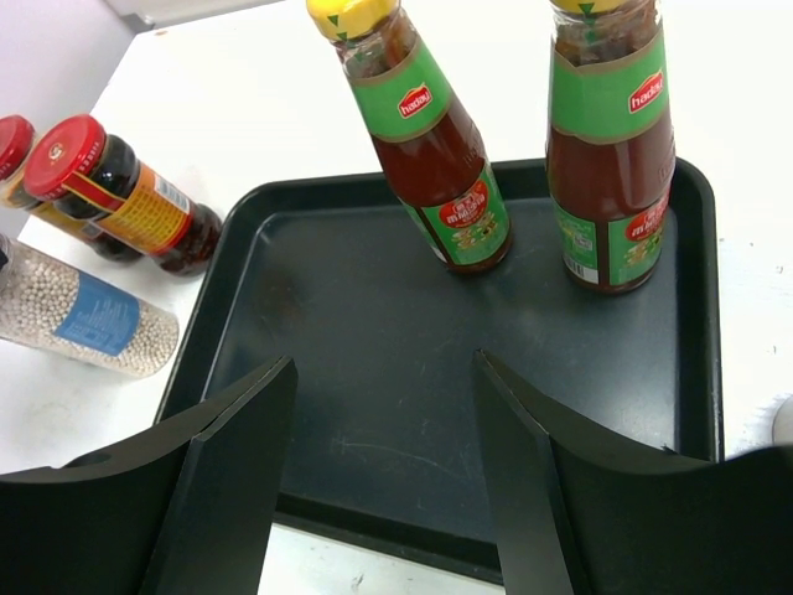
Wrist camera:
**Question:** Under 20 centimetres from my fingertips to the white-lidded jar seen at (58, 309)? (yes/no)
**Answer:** No.

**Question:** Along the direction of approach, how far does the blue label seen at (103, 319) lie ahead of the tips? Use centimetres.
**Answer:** 13.0 centimetres.

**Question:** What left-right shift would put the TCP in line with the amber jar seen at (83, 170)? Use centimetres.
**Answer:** Left by 19.6 centimetres.

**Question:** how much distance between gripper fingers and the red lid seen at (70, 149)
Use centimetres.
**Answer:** 29.6 centimetres.

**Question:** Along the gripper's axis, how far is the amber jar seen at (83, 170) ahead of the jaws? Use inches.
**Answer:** 7.3 inches.

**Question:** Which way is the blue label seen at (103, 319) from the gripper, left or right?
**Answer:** Left.

